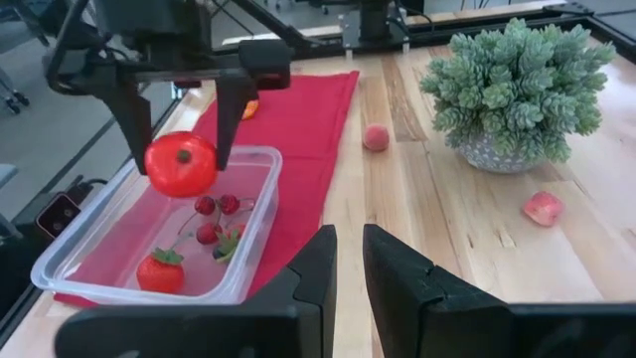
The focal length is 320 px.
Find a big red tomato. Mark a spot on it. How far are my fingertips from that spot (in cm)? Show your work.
Where the fingertips would meet: pixel (349, 235), depth ≈ 10.9 cm
Big red tomato: pixel (180, 158), depth ≈ 25.2 cm
Forward = object depth - fingertip depth = 25.2 - 10.9 = 14.3 cm
Right of the fingertips ≈ -11.9 cm
Down from the fingertips ≈ -3.5 cm
Straight-line distance = √(forward² + right² + down²) = √(14.3² + (-11.9)² + (-3.5)²) = 18.9 cm
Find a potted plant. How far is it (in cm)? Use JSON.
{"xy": [518, 84], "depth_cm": 26.7}
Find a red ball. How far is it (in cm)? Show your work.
Pixel: (376, 133)
Opposite edges: (376, 124), (376, 150)
Span in pixels = 150 - 124 = 26 px
Actual span ≈ 3.2 cm
Distance from the camera = focal length · actual span / span in pixels = 320 · 3.2 / 26 = 39.4 cm
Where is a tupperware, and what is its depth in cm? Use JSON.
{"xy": [133, 220], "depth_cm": 32.8}
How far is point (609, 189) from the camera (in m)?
0.312
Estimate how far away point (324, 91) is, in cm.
52.0
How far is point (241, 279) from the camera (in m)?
0.242
